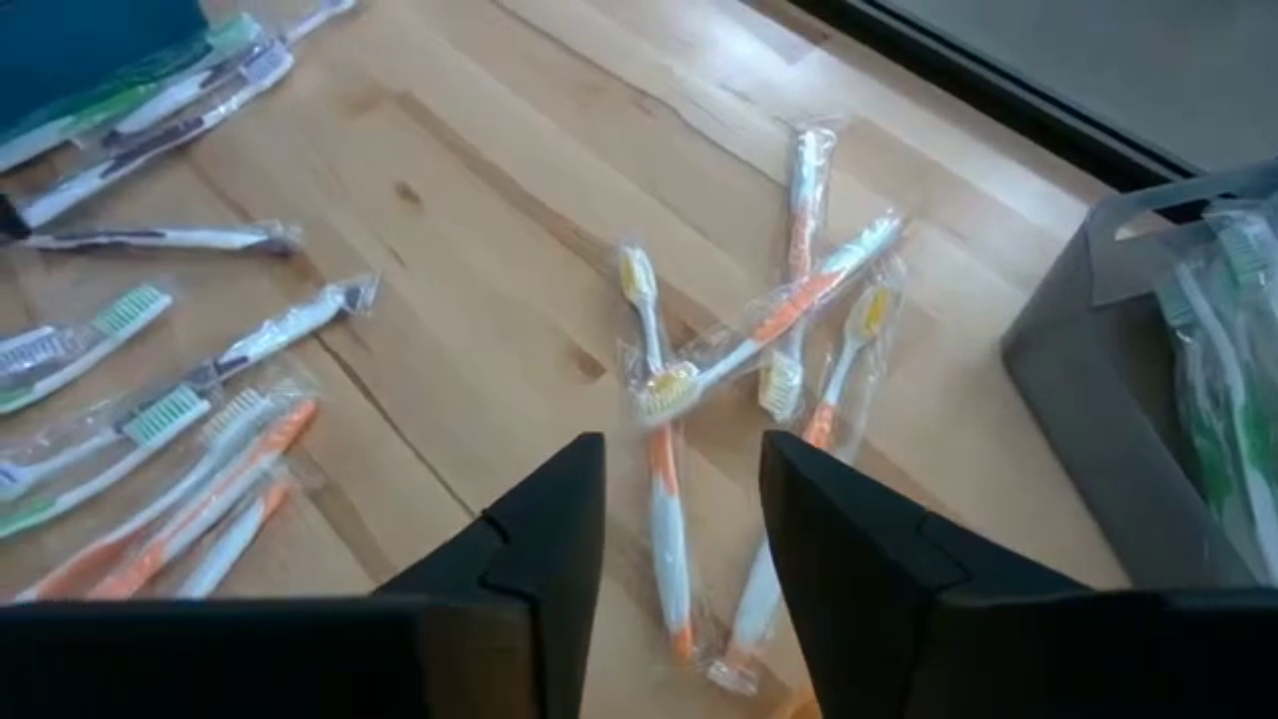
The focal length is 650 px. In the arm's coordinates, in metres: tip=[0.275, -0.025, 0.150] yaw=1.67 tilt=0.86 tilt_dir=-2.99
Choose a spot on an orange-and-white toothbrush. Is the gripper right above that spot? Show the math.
Orange-and-white toothbrush: pixel (871, 310)
Where the gripper would land: (689, 600)
Offset right in the picture ≈ 0.088 m
Offset up in the picture ≈ 0.126 m
Picture right, in the arm's axes = (cos(yaw), sin(yaw)) = (cos(1.67), sin(1.67)) = (-0.099, 0.995)
Picture up, in the arm's axes = (-sin(yaw), cos(yaw)) = (-0.995, -0.099)
Move = offset right × picture right + offset up × picture up = 0.088 × (-0.099, 0.995) + 0.126 × (-0.995, -0.099) = (-0.134, 0.075) m
Goal = tip + move = (0.275, -0.025) + (-0.134, 0.075) = (0.141, 0.050) m
Length of the move = √((-0.134)² + 0.075²) = 0.154 m
Lined up (within 0.02 m)? 0.154 ≥ 0.02, so no
